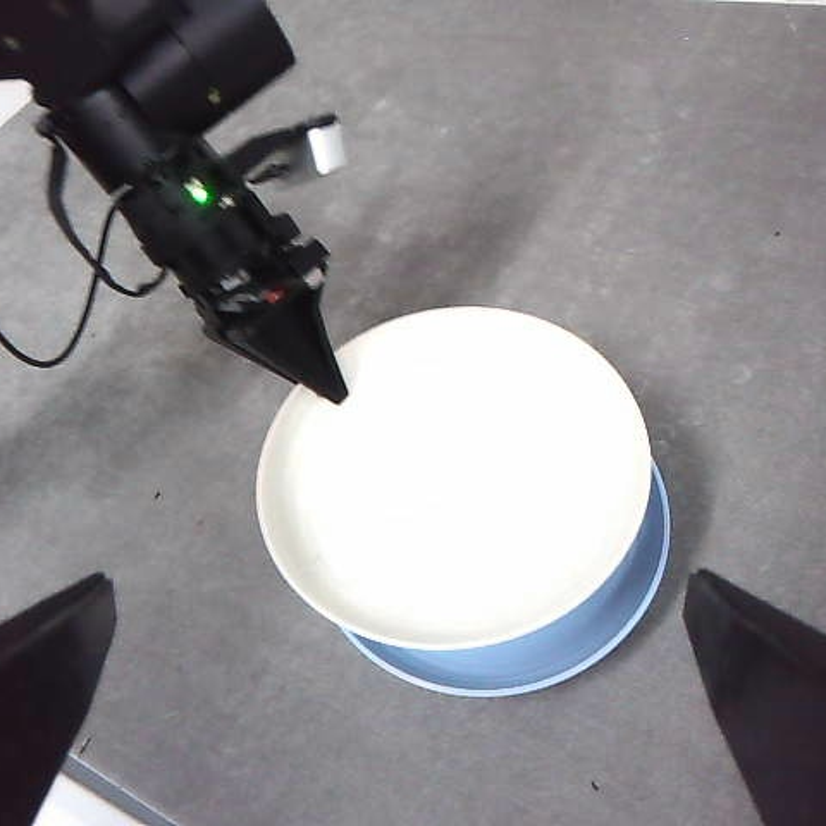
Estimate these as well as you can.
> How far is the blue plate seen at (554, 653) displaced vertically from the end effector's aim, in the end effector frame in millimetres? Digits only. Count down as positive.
186
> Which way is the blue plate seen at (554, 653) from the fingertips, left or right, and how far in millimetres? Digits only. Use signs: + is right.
79
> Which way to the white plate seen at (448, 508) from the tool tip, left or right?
right
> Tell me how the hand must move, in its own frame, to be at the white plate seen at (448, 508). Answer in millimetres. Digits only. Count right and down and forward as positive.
(25, 119, 250)
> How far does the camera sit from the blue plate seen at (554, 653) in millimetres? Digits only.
395
